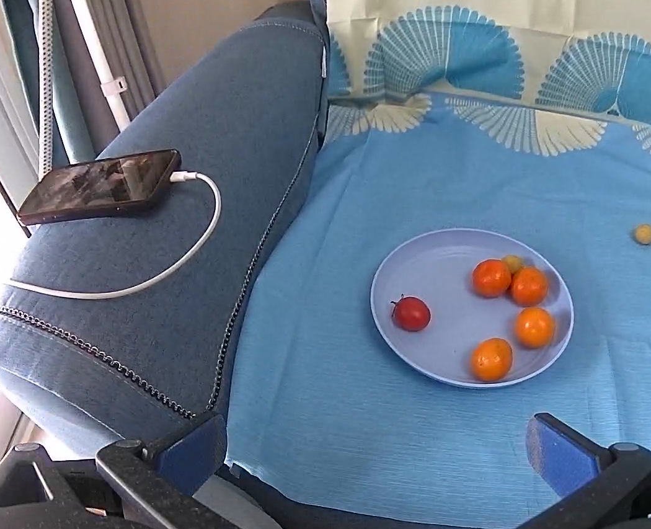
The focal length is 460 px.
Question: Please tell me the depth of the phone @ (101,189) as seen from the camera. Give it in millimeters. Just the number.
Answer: 362

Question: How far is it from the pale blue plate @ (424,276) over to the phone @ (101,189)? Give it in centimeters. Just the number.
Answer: 32.0

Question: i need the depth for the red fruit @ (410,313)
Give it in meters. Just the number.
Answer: 0.413

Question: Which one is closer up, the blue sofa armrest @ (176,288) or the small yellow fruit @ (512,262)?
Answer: blue sofa armrest

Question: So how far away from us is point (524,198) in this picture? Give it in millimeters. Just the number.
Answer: 544

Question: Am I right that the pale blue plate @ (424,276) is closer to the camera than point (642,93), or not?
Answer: Yes.

